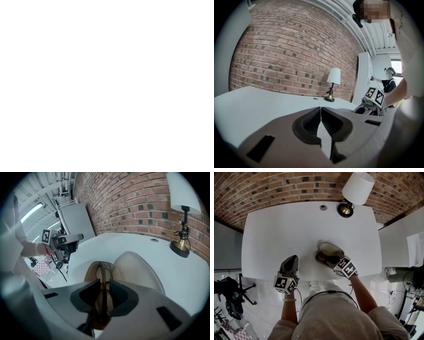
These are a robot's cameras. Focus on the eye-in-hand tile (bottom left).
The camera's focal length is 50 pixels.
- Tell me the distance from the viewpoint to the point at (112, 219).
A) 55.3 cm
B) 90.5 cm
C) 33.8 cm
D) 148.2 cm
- A
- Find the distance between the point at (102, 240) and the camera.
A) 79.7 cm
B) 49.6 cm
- B
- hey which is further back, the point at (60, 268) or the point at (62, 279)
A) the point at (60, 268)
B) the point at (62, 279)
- A
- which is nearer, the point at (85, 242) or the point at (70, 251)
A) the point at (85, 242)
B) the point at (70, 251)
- B
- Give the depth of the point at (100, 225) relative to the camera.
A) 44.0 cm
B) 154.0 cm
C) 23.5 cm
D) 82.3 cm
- D
